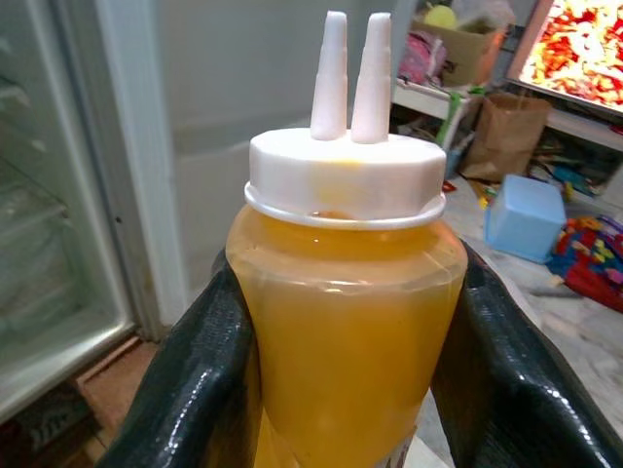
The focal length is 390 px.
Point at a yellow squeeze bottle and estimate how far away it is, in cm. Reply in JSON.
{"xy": [345, 258], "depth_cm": 6.1}
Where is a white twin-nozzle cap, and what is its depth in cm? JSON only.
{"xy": [325, 175], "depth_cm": 5.8}
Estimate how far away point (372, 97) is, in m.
0.065
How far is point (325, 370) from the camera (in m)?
0.065
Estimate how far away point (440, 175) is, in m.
0.067
